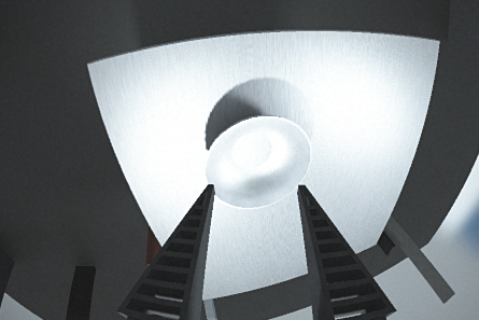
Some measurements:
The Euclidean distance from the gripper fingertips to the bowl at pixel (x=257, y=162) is 27.2 centimeters.
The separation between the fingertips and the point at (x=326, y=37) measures 30.6 centimeters.
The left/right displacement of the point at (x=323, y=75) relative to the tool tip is 11.9 centimeters to the right.
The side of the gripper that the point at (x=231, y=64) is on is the left.
